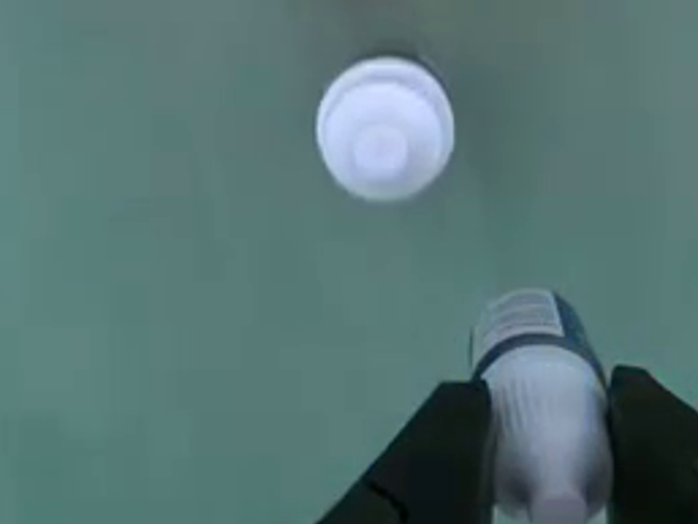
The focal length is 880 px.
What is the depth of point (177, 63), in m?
0.14
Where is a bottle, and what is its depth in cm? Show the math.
Pixel: (536, 362)
Edge pixels: (498, 421), (608, 401)
Span in pixels = √((608 − 498)² + (421 − 401)²) = 112 px
True span ≈ 1.2 cm
Depth = focal length × true span / span in pixels = 880 × 1.2 / 112 = 9.4 cm
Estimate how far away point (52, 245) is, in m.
0.15
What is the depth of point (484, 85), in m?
0.14
